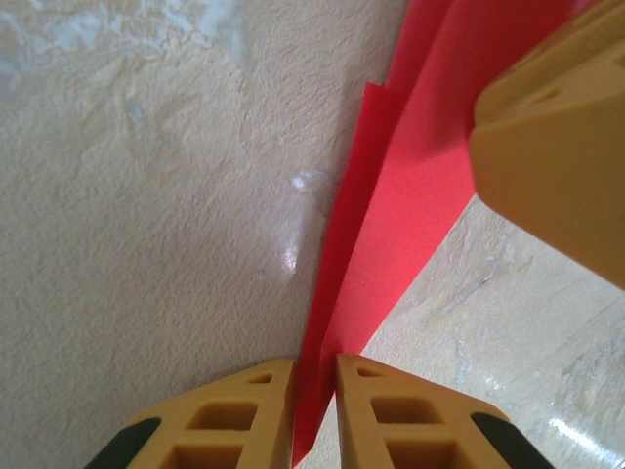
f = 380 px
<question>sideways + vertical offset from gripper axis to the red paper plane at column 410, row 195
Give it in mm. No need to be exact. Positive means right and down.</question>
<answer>23, -41</answer>
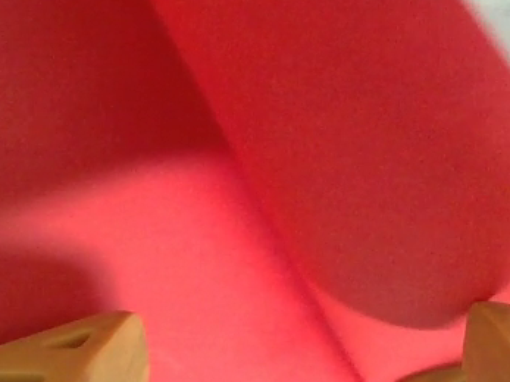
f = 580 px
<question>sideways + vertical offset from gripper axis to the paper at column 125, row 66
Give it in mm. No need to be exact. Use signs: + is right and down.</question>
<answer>-26, -42</answer>
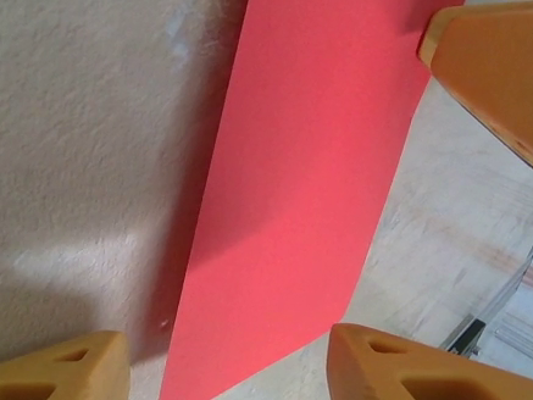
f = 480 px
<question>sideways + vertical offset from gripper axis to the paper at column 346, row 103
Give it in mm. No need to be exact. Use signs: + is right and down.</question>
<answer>32, -34</answer>
